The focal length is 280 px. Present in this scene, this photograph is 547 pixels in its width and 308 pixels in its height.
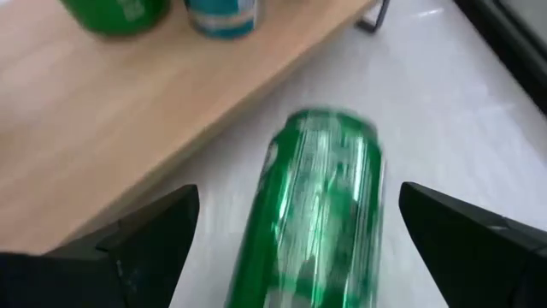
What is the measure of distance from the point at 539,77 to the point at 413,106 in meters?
0.097

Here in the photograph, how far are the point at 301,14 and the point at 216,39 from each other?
0.203ft

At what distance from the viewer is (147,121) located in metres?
0.156

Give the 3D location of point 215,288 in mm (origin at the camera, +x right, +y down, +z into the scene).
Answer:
(-34, 81, 165)

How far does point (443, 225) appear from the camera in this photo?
8.5 centimetres

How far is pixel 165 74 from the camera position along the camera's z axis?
170 mm

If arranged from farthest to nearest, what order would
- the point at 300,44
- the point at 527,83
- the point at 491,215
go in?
the point at 527,83
the point at 300,44
the point at 491,215

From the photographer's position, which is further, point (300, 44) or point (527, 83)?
point (527, 83)

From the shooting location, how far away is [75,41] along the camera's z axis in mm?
184

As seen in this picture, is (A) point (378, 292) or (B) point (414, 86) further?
(B) point (414, 86)

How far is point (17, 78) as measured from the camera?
17.2 cm

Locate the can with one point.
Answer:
(320, 215)

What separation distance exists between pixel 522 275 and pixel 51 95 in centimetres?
22.6

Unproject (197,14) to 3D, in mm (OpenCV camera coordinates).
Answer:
(-47, -86, 169)

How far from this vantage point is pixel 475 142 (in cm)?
20.2

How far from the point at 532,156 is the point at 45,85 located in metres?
0.330

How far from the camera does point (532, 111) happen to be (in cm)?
21.2

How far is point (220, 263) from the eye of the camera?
0.171 m
